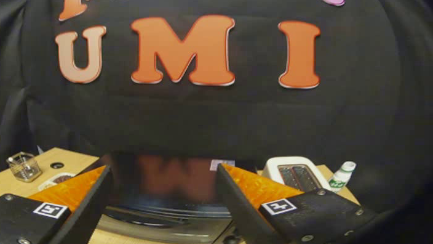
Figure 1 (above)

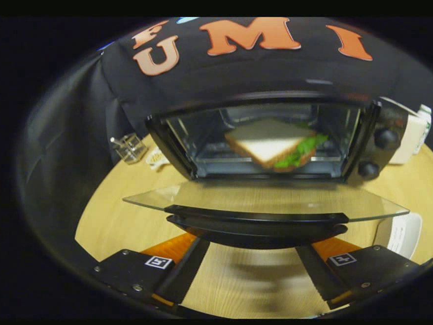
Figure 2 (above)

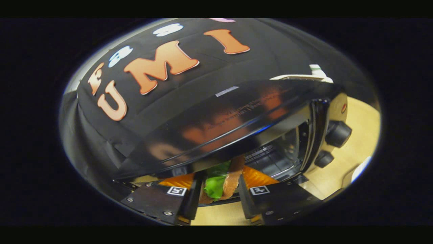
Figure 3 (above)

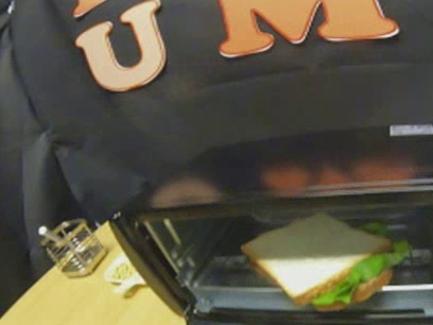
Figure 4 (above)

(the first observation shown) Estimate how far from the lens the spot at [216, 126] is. 77.5 cm.
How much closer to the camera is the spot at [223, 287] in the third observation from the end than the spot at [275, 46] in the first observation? 51.5 cm.
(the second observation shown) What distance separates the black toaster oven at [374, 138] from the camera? 12.0 cm.
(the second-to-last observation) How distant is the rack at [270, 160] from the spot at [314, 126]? 14.8 cm.
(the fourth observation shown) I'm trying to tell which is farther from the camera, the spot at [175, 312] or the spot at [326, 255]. The spot at [175, 312].
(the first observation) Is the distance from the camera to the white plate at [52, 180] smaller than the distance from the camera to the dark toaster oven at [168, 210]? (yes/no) No.
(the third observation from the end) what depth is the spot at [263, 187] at 28.5 cm.
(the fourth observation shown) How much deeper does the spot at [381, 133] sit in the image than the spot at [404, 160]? 10.3 cm.
